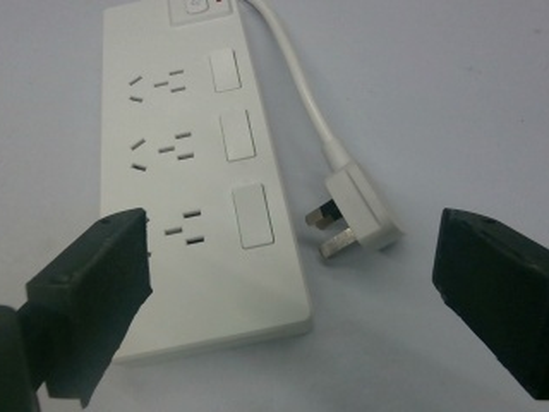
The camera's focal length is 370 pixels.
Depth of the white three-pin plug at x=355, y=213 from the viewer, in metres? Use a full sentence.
The white three-pin plug at x=355, y=213 appears at a camera distance of 0.154m.

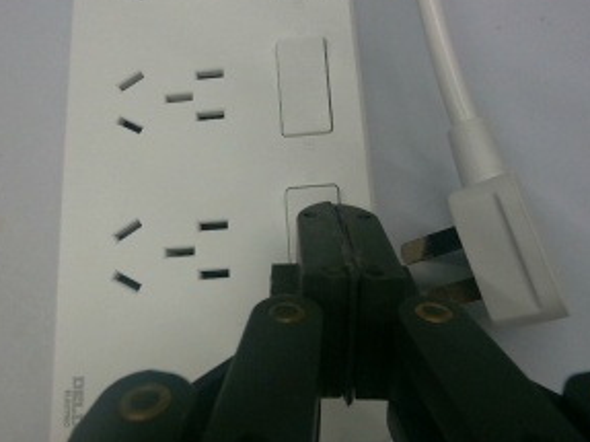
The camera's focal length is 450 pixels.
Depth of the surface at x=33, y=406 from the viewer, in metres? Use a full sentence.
The surface at x=33, y=406 appears at a camera distance of 0.138m.

